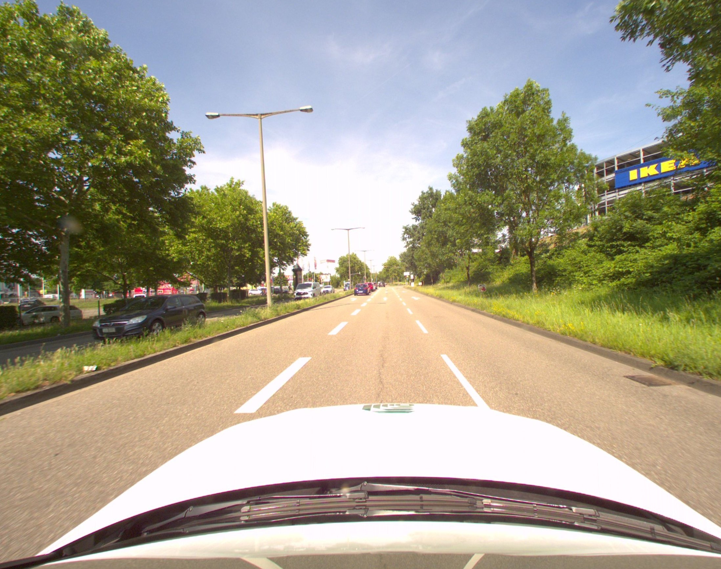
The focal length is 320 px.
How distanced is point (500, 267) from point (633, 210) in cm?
2182

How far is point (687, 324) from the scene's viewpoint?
6.18m

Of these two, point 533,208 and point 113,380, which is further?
point 533,208

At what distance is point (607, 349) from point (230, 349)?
27.0ft

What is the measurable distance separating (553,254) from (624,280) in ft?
54.5

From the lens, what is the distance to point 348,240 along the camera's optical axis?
49707 mm

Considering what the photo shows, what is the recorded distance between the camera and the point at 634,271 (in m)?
12.7

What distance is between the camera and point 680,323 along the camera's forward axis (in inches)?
244

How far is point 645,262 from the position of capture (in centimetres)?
1205

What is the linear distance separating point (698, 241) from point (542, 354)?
11.5 metres

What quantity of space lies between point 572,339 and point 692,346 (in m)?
2.55

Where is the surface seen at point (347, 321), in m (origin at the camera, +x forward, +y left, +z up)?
(13.06, 0.48, -1.49)

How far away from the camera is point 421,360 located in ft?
20.3

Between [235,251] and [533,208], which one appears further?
[235,251]

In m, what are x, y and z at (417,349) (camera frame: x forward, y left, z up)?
(7.26, -1.33, -1.47)

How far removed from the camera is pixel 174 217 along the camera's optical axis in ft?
59.9

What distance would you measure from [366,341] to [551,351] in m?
4.40

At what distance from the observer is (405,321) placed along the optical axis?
12423mm

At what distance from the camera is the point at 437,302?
75.5 ft

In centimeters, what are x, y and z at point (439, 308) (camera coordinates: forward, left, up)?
(1777, -454, -135)

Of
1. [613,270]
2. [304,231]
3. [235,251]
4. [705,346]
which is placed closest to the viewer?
[705,346]

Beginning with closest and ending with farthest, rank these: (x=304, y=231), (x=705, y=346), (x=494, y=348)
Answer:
1. (x=705, y=346)
2. (x=494, y=348)
3. (x=304, y=231)

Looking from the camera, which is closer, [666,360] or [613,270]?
[666,360]
